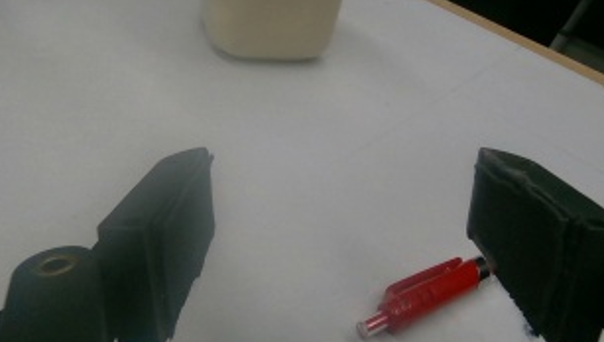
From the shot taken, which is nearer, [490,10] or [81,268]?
[81,268]

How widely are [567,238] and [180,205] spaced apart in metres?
0.07

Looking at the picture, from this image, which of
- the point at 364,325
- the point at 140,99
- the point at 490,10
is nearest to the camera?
the point at 364,325

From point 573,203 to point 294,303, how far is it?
0.10m

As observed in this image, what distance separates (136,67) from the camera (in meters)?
0.24

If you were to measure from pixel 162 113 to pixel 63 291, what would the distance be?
0.17 metres

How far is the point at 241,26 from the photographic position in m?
0.25

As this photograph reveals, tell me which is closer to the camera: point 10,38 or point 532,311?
point 532,311

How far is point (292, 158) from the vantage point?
213 mm

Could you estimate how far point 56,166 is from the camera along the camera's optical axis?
7.04 inches

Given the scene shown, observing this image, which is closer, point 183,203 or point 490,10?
point 183,203

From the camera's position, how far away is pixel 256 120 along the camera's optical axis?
0.23 m

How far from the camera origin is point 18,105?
20.2cm

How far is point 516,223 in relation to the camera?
0.08 meters

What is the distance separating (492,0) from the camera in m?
1.58

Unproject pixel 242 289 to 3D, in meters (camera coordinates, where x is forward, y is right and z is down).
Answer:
(0.154, -0.021, 0.042)

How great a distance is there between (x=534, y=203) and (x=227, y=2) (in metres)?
0.21

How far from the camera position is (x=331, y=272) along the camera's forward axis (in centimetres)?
16.7

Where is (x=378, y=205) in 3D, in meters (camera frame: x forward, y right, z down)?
(0.199, 0.036, 0.016)

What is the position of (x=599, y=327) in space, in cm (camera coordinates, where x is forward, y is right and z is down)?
(7.3, 5.1, 2.7)

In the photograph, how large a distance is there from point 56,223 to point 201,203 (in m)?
0.10

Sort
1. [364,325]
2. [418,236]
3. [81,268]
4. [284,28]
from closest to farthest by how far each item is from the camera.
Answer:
[81,268]
[364,325]
[418,236]
[284,28]

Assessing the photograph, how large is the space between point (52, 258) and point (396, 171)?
0.581 feet
